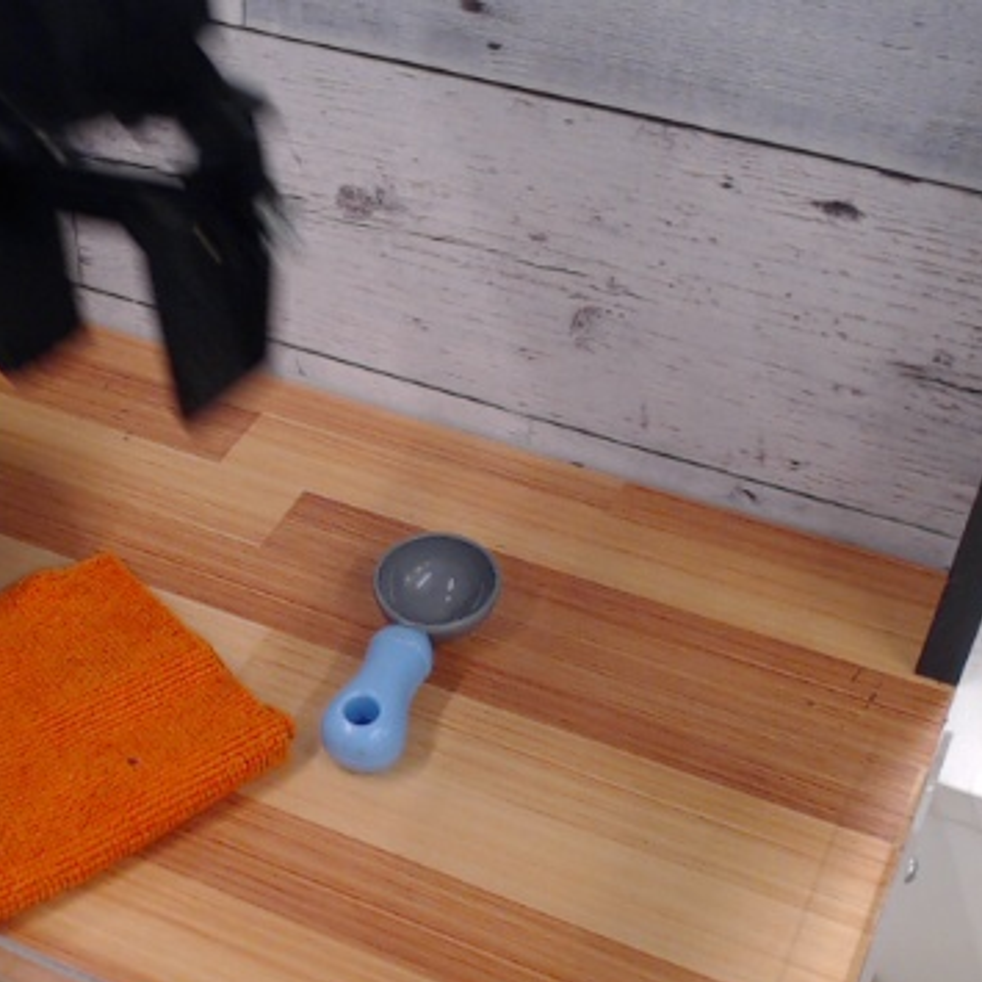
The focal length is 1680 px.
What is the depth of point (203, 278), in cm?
33.2
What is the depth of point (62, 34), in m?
0.322
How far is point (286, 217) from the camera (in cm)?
33.3
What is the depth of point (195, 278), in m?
0.332
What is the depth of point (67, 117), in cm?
33.3
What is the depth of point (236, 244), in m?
0.333
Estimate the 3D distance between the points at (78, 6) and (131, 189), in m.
0.037
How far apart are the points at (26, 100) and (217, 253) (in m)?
0.050
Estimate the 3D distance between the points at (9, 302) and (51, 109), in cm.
6.0
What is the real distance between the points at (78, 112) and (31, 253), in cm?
6.0
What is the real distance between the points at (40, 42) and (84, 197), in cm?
3.5
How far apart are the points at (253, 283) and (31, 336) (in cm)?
6.4
